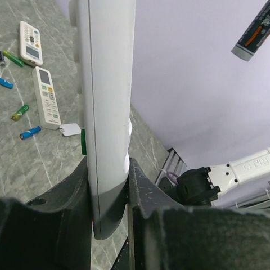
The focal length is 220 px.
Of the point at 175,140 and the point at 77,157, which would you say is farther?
the point at 175,140

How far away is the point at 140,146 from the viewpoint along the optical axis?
66.6cm

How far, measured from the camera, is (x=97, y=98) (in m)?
0.073

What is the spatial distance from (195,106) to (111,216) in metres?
0.690

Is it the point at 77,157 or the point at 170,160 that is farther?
the point at 170,160

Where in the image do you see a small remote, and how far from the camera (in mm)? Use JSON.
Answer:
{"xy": [30, 42], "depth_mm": 487}

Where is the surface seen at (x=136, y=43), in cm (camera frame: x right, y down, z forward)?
(0.4, -30.7, 74.1)

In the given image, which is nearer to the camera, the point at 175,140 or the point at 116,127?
the point at 116,127

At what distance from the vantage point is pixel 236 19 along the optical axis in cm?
63.1

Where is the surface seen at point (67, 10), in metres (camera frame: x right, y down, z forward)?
(-0.246, -0.453, 0.784)

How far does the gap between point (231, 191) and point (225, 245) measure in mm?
858

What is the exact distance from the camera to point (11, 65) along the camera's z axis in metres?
0.435

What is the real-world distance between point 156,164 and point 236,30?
17.77 inches

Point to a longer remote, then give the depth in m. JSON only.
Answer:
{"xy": [45, 97], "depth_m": 0.434}

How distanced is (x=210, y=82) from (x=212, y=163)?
0.937 feet

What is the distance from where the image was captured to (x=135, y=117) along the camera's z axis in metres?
0.741

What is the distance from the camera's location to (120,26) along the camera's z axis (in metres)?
0.063

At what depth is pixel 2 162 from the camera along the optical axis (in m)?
0.317

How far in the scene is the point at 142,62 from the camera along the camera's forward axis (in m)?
0.755
